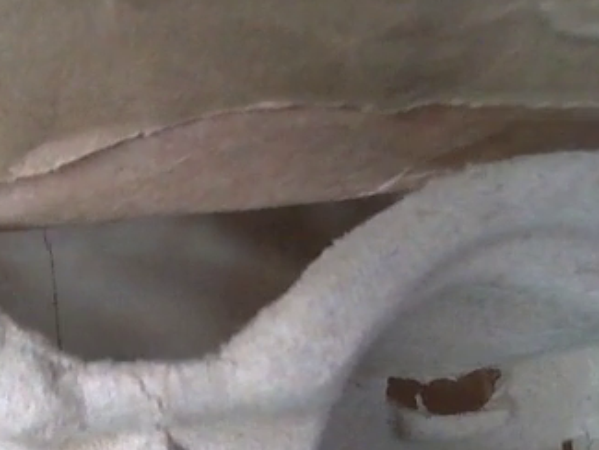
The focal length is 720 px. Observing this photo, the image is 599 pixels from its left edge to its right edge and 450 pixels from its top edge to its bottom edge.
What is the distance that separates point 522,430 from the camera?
0.13m

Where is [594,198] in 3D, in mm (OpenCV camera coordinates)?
(29, -2, 78)

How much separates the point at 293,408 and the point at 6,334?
2.9 cm

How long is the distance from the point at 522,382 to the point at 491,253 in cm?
6.1

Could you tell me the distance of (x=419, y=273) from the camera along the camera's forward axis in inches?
2.87

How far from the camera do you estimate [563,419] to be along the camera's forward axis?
12.9cm

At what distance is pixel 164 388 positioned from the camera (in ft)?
0.22

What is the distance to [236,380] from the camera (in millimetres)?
67

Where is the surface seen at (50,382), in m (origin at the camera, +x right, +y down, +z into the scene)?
(-0.023, 0.015, 0.064)

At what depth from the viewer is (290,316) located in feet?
0.23

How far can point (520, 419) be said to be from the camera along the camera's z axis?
0.418 feet

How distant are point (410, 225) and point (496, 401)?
0.07 m

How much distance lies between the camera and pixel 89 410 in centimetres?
6.5

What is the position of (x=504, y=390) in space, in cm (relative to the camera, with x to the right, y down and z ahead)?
(3.5, 2.9, 12.8)

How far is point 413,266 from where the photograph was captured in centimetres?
7.2
